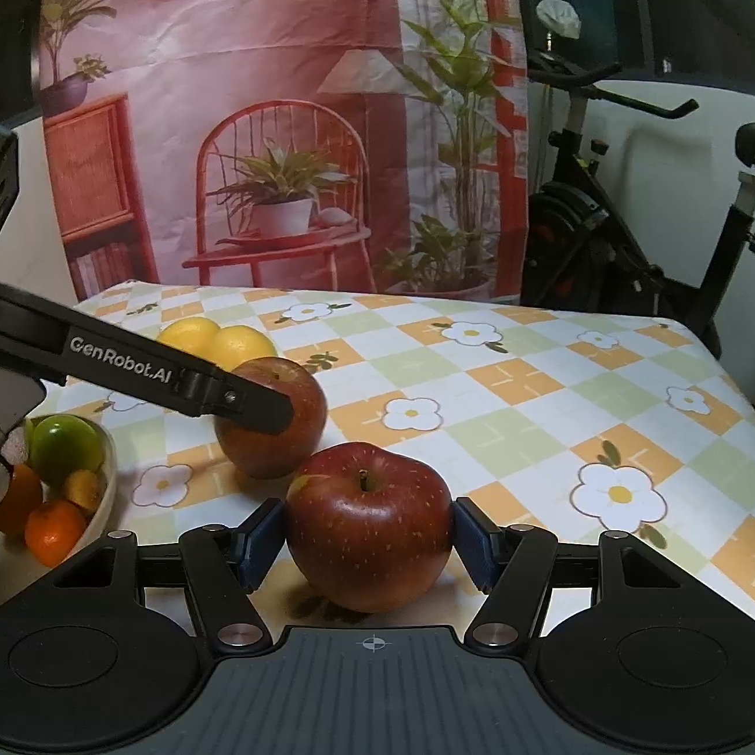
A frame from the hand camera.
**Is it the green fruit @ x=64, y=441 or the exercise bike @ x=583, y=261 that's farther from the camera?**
The exercise bike.

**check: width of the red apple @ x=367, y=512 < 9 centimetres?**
Yes.

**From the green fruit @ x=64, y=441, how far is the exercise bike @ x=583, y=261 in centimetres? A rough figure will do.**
About 128 centimetres.

